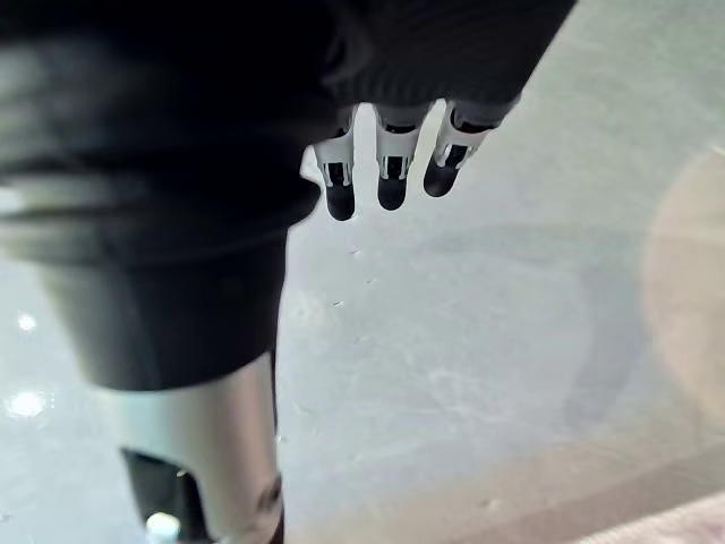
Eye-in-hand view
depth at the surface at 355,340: 23.1cm
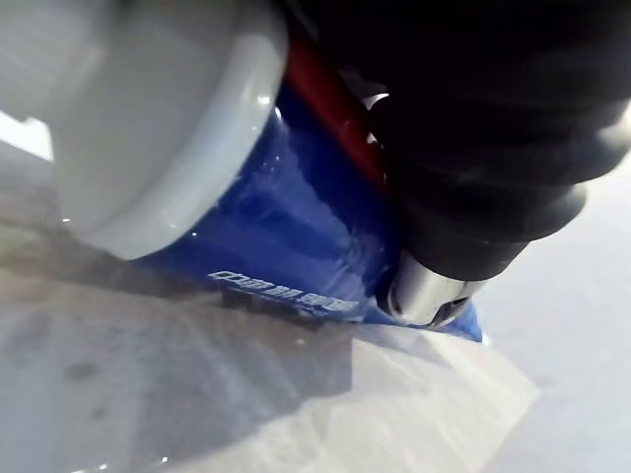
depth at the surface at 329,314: 9.2cm
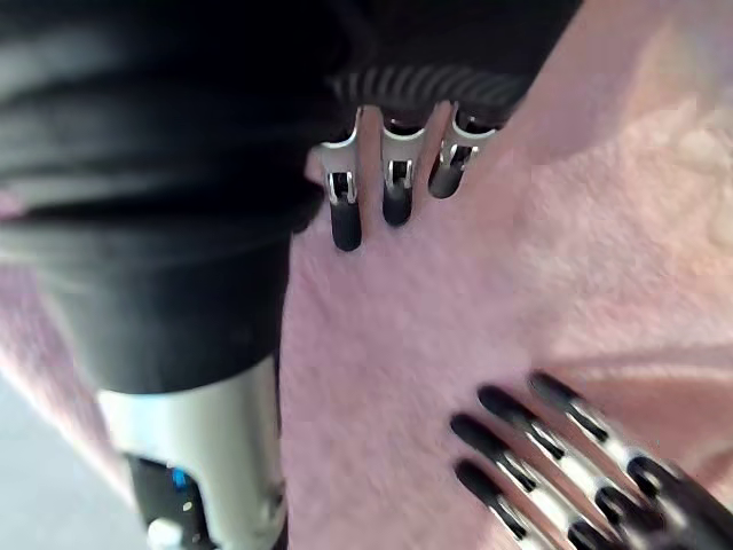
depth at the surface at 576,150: 20.0cm
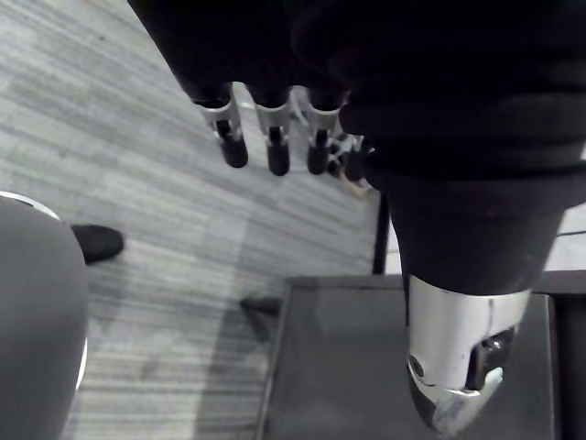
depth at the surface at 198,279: 61.2cm
